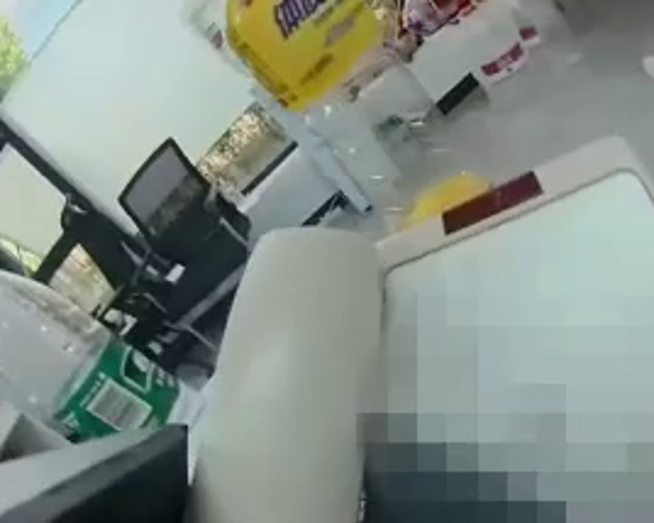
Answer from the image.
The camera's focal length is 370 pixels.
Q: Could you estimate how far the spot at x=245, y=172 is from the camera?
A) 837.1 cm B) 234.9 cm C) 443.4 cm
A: B
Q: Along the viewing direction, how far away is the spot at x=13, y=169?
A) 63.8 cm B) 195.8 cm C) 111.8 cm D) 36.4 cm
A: B
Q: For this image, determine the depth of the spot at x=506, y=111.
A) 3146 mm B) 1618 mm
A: B
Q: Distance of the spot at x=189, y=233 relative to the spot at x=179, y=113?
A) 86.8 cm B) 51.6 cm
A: A
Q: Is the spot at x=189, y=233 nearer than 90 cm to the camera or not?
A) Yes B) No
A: B
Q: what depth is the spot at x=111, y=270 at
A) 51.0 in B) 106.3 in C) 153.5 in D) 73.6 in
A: D
